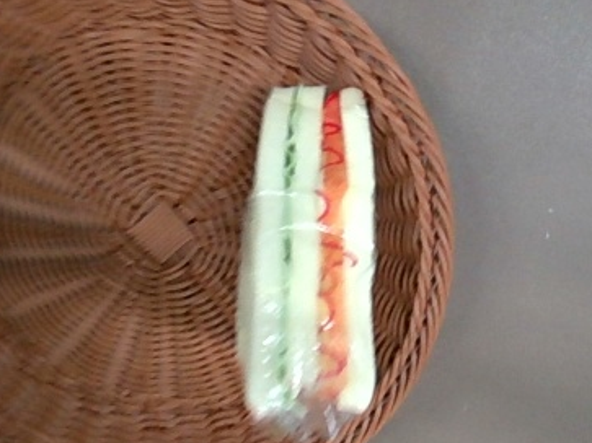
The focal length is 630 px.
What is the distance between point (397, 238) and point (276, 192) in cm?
7.6

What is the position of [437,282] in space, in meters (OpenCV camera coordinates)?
(0.067, 0.029, 0.296)

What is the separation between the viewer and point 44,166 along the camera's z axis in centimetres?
33.7

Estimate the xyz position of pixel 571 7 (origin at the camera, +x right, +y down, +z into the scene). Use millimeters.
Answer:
(139, -108, 315)

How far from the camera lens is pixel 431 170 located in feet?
0.94

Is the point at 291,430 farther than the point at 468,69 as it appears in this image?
No

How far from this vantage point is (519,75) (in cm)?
32.4

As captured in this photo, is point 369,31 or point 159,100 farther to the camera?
point 159,100

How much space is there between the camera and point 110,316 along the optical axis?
0.35 metres

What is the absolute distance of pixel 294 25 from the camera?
0.937ft

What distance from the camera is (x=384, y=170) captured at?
306mm

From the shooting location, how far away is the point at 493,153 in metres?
0.34

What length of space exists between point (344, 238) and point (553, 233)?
150 millimetres

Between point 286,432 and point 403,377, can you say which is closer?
point 286,432

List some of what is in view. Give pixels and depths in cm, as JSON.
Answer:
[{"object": "sandwich", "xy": [313, 254], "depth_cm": 25.2}, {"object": "basket", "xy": [57, 245], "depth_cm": 34.8}]

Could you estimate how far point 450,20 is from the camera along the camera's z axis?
32.1 cm

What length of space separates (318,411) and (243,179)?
137 mm
